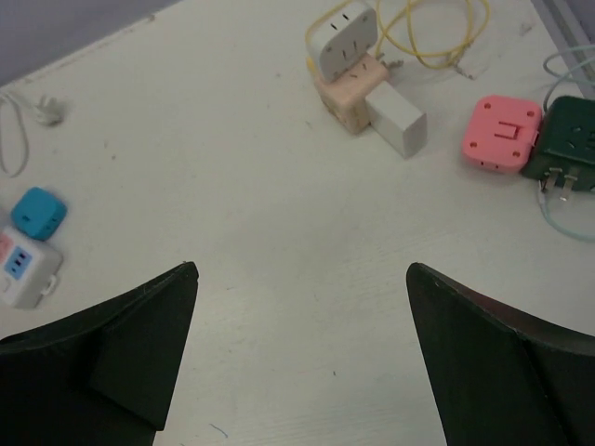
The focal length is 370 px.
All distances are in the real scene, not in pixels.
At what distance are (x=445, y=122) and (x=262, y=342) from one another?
0.977 feet

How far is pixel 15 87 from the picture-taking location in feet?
1.898

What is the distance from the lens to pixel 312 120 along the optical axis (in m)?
0.420

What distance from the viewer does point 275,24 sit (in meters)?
0.465

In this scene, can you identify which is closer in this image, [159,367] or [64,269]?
[159,367]

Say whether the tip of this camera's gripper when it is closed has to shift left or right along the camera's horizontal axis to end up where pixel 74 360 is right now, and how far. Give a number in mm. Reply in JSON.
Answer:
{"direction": "left", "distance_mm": 44}

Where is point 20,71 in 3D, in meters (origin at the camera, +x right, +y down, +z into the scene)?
(-0.473, -0.263, 0.602)

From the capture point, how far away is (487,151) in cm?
32.1

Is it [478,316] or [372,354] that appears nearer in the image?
[478,316]

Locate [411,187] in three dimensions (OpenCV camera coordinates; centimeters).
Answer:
(10.9, -4.3, 37.3)

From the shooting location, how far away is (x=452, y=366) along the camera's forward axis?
0.105 metres

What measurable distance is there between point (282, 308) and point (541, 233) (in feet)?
0.847

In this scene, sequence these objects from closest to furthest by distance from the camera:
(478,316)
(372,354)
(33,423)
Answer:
(33,423) < (478,316) < (372,354)

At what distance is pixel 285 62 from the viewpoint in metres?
0.448

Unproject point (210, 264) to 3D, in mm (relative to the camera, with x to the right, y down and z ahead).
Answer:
(-107, 40, 415)

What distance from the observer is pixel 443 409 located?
0.112 meters

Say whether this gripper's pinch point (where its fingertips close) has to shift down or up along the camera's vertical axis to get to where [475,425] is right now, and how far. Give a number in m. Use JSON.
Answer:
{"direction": "down", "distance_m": 0.032}

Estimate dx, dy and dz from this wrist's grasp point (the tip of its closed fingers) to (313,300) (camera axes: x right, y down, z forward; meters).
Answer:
(0.010, 0.055, 0.225)

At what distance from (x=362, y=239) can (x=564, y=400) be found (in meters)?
0.316

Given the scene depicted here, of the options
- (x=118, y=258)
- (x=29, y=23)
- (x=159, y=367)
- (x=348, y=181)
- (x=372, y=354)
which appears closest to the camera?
(x=159, y=367)

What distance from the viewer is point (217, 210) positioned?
42.8 centimetres

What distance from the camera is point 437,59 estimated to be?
39.7 centimetres

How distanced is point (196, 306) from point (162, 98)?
0.282 metres

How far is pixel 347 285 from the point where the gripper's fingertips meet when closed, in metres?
0.227

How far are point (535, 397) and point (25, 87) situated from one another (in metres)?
0.744

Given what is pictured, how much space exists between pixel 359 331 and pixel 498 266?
0.471 ft

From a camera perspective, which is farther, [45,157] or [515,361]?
[45,157]
